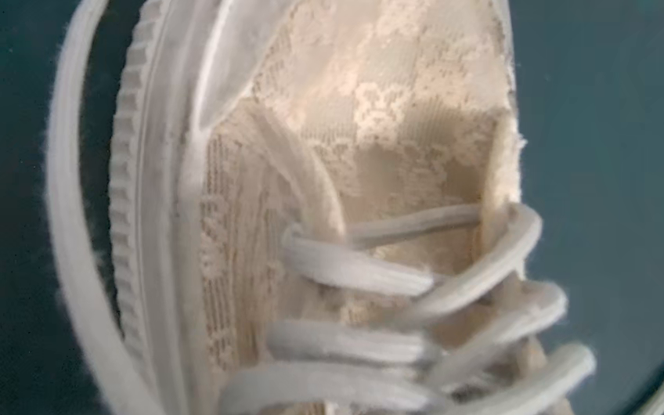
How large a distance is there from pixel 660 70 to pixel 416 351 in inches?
7.82

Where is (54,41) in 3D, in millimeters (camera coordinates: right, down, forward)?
(-68, -38, 118)

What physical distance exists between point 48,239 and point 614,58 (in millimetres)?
211

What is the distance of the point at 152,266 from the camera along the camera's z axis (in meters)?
0.101

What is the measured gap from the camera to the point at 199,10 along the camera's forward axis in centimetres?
10.7

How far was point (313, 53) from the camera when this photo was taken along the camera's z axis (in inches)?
4.77

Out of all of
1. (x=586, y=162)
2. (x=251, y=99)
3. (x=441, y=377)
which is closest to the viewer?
(x=441, y=377)

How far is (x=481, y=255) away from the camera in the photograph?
4.39 inches

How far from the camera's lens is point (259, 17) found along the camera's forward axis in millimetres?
113

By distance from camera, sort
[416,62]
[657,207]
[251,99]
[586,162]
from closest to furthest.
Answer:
[251,99] → [416,62] → [586,162] → [657,207]

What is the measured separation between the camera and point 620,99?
224 mm

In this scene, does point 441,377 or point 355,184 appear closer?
point 441,377

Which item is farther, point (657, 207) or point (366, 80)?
point (657, 207)

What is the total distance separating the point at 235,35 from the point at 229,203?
0.111 ft

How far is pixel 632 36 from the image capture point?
0.227 meters

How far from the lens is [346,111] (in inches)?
4.86

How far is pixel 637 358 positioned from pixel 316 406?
188mm

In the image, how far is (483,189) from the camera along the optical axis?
121 millimetres

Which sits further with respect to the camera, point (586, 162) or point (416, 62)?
point (586, 162)

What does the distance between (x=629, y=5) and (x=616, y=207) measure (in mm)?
73

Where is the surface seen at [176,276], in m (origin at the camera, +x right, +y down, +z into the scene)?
(-0.031, 0.013, 0.101)

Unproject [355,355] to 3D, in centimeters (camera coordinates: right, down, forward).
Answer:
(0.3, 2.3, 8.9)

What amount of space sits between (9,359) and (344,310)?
0.267ft
